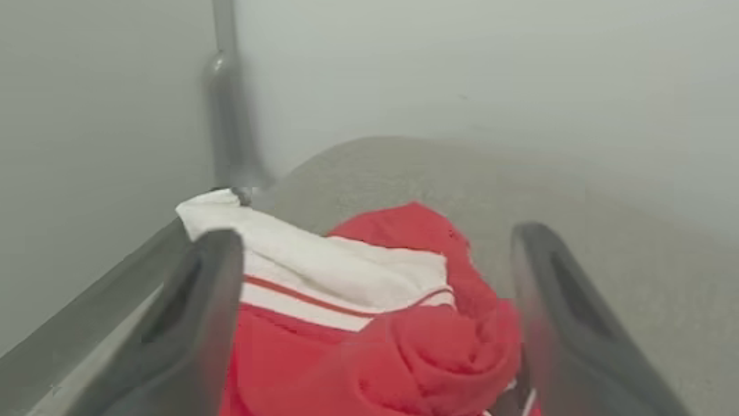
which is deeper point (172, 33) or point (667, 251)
point (172, 33)
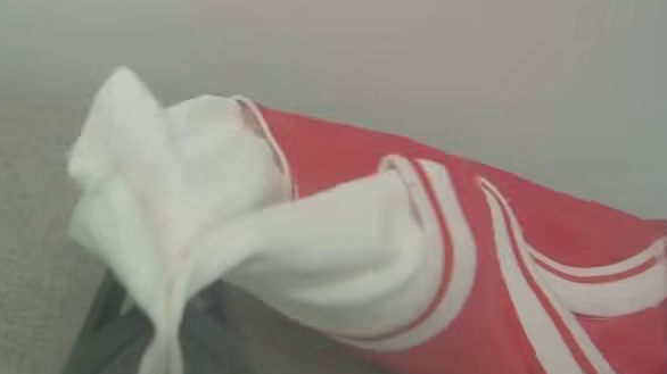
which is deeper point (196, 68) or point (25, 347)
point (196, 68)
